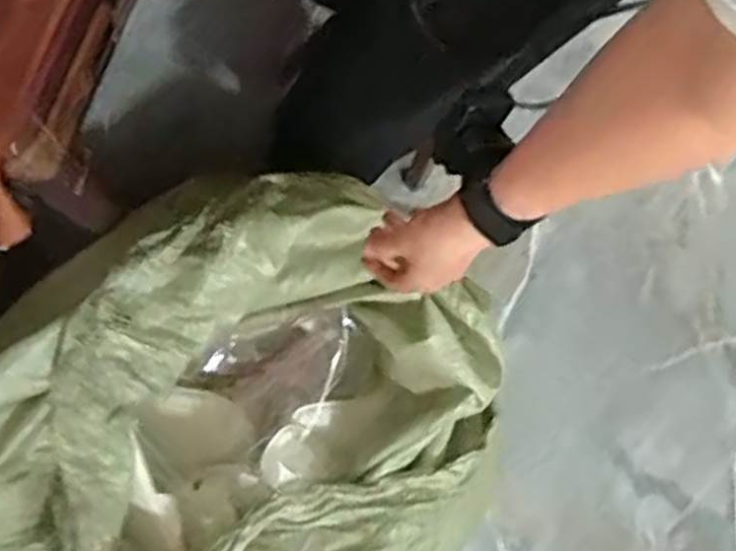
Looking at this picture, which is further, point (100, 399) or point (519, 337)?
point (519, 337)

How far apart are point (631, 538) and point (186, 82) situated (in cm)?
100.4

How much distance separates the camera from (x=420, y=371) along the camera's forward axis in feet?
2.685

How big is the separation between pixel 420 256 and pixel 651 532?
895 millimetres

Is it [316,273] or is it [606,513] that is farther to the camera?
[606,513]

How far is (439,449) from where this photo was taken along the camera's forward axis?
866 mm

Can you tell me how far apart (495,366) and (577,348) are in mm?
553

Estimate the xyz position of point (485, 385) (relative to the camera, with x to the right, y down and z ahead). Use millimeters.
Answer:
(108, 105, 798)

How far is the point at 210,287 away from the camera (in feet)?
2.595

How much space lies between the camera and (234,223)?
2.574ft

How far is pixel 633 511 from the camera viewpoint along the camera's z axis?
1.301 m

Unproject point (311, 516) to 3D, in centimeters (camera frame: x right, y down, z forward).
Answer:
(-6.3, 24.4, 81.1)

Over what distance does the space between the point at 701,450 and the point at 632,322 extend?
213 mm

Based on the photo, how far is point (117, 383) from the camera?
2.505ft

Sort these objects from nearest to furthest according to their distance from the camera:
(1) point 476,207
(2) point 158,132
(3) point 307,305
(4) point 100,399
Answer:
(1) point 476,207
(4) point 100,399
(3) point 307,305
(2) point 158,132

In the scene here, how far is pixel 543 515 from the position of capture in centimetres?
127.9

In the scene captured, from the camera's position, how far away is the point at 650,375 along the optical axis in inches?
52.16

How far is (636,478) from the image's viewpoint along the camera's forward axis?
1308 mm

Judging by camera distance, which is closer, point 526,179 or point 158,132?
point 526,179

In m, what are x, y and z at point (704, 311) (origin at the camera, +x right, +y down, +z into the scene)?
(0.516, 0.050, 1.347)

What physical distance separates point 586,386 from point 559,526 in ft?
0.708

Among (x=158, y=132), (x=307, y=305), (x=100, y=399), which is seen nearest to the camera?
(x=100, y=399)

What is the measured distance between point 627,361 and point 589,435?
0.132 m
